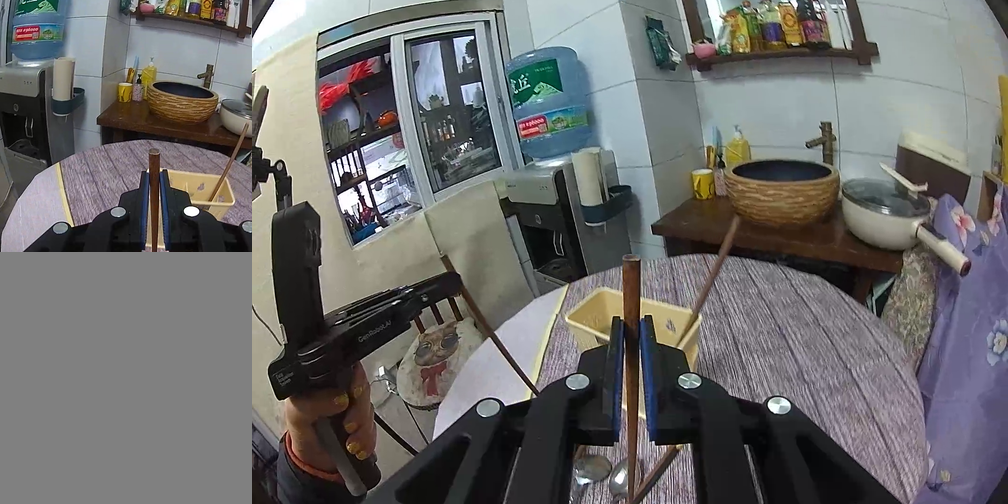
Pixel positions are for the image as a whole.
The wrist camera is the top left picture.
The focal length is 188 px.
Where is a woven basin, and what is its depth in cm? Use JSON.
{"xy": [183, 101], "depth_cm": 81.3}
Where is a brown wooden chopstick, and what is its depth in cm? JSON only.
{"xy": [153, 159], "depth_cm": 11.3}
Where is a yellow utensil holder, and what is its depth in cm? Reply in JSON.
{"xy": [227, 199], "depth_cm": 27.4}
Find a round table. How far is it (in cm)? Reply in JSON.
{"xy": [105, 173], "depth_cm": 50.5}
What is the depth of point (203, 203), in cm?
25.0
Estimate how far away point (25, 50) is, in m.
0.59
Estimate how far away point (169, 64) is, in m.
1.16
